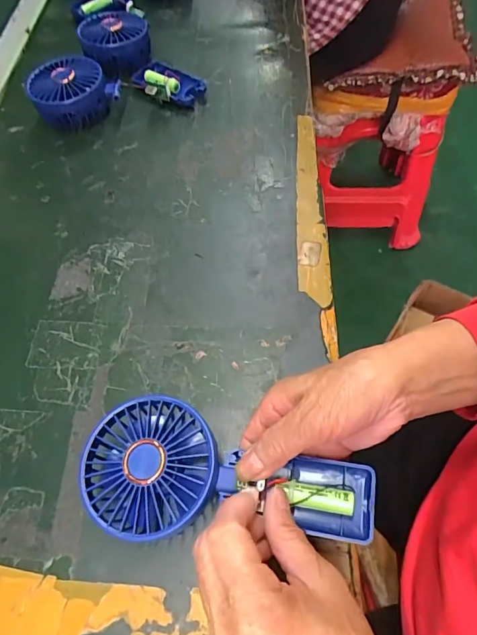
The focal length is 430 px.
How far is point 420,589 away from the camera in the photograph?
304 mm

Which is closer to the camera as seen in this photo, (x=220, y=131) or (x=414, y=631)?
(x=414, y=631)

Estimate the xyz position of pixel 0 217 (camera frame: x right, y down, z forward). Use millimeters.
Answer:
(-245, -103, 438)

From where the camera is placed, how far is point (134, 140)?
1.569 feet

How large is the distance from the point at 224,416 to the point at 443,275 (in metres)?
1.117

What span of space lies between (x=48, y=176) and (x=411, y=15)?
0.900 metres

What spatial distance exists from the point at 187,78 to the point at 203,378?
370 mm

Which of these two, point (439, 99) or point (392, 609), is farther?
point (439, 99)

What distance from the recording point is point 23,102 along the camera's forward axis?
1.703 feet

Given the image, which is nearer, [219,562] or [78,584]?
[219,562]

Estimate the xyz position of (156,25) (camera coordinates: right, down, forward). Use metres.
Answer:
(-0.110, -0.389, 0.568)

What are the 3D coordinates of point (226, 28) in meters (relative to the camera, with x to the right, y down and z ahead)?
(-0.015, -0.379, 0.559)

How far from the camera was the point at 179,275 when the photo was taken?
389 millimetres

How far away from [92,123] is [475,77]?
793 millimetres

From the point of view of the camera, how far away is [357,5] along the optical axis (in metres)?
0.757

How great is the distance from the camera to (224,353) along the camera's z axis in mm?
351

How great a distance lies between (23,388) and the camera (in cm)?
34.7

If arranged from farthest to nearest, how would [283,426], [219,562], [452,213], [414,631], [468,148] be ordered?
[468,148] → [452,213] → [414,631] → [283,426] → [219,562]

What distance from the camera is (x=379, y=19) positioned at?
2.769 feet

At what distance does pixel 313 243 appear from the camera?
396mm

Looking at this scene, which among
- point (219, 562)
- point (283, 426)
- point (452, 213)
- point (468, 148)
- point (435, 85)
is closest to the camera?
point (219, 562)

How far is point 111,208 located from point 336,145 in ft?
2.380

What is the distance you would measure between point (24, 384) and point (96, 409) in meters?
0.067
